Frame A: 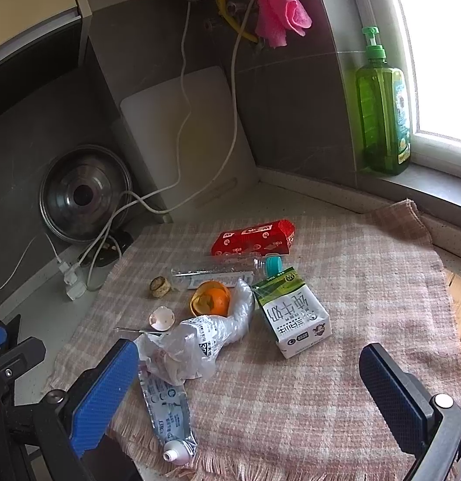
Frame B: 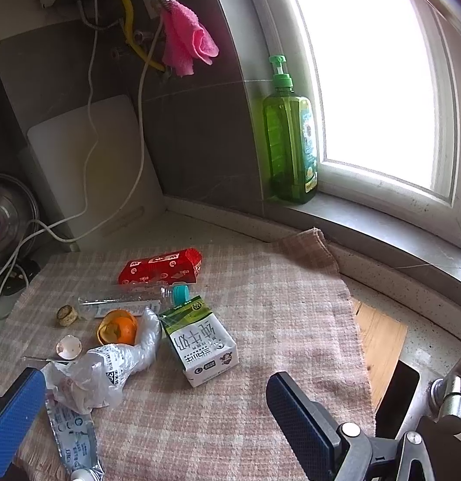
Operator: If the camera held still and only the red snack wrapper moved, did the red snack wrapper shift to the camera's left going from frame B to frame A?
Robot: No.
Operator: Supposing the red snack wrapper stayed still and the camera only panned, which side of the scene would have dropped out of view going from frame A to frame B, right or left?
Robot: Left.
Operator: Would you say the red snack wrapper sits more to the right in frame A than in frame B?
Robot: Yes.
